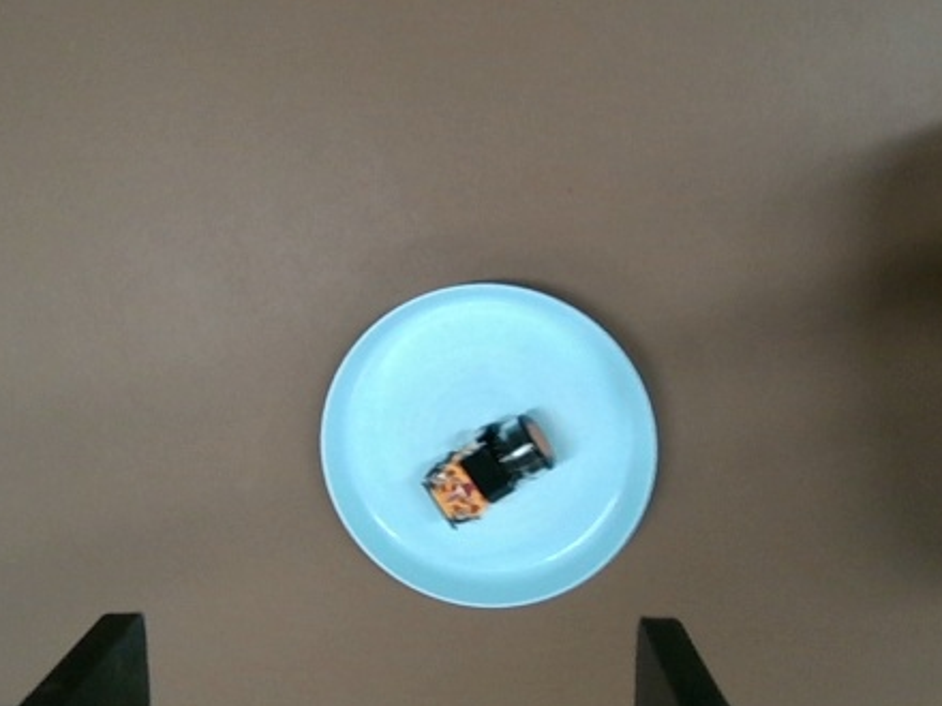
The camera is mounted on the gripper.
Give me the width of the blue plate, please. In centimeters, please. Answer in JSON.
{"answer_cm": 18.6}
